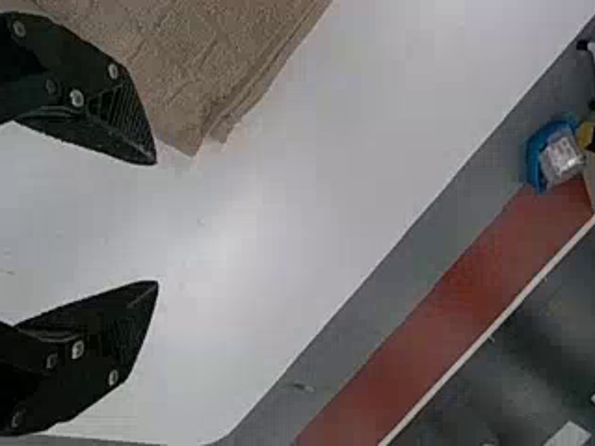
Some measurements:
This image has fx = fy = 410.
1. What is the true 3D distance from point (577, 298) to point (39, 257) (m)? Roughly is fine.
3.7
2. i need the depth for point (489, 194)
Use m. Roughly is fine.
1.9
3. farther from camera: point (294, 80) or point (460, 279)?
point (460, 279)
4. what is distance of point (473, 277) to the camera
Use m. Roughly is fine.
2.2
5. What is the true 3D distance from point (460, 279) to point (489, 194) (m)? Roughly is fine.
0.5
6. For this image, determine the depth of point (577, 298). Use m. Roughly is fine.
3.1
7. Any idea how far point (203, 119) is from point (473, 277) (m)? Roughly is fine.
2.2
